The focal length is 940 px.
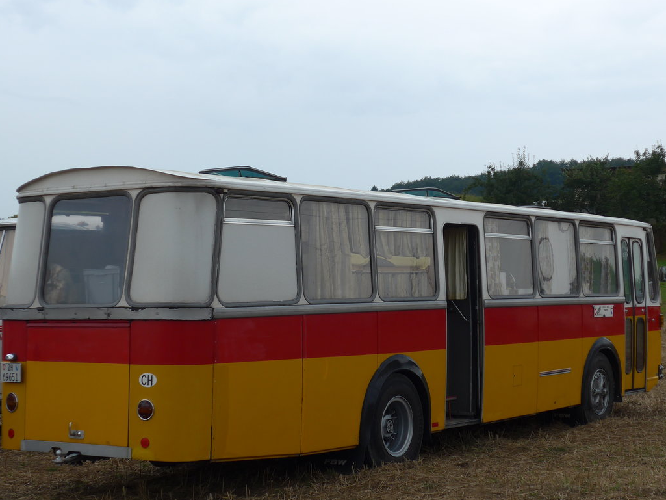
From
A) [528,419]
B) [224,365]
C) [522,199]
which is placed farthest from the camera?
[522,199]

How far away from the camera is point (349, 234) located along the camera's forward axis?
27.3 feet

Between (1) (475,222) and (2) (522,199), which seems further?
(2) (522,199)

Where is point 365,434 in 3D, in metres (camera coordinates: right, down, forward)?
(0.29, 1.62, 8.31)

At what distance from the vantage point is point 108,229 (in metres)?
7.46

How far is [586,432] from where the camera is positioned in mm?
11237

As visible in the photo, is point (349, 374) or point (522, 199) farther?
point (522, 199)

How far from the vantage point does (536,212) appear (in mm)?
11116

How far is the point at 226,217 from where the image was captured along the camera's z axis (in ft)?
23.7

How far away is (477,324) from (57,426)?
180 inches

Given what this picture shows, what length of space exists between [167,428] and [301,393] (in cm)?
122

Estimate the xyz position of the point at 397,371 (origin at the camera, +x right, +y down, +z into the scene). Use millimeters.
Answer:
(596, 1127, 8738)

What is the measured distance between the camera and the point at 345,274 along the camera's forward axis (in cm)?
826

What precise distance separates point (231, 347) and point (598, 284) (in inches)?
263

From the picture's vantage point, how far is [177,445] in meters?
6.90

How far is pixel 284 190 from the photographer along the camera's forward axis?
25.1ft

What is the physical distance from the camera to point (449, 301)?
10297 mm

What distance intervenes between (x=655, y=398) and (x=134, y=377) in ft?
31.0

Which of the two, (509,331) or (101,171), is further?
(509,331)

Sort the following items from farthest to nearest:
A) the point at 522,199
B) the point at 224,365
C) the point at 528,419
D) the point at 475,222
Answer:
the point at 522,199
the point at 528,419
the point at 475,222
the point at 224,365

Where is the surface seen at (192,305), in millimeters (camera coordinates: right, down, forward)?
(-1043, 413, 6979)

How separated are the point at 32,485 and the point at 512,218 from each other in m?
5.83

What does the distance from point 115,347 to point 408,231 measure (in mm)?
3182
